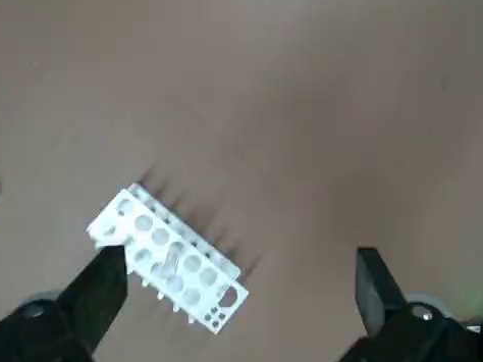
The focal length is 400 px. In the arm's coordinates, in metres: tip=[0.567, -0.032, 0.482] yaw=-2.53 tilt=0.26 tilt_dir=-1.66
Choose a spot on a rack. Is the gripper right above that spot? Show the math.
Rack: at (172, 260)
Spot straight below the gripper: (214, 177)
Error right in the image ≈ -0.057 m
Error up in the image ≈ -0.104 m
Image right, in the arm's axes = (cos(yaw), sin(yaw)) = (cos(-2.53), sin(-2.53)) = (-0.819, -0.574)
Image up, in the arm's axes = (-sin(yaw), cos(yaw)) = (0.574, -0.819)
Move = error right × image right + error up × image up = -0.057 × (-0.819, -0.574) + (-0.104) × (0.574, -0.819) = (-0.013, 0.118) m
New position = tip + move = (0.567, -0.032) + (-0.013, 0.118) = (0.554, 0.086) m
Distance to move = √((-0.013)² + 0.118²) = 0.119 m
Lined up (within 0.02 m)? 0.119 ≥ 0.02, so no
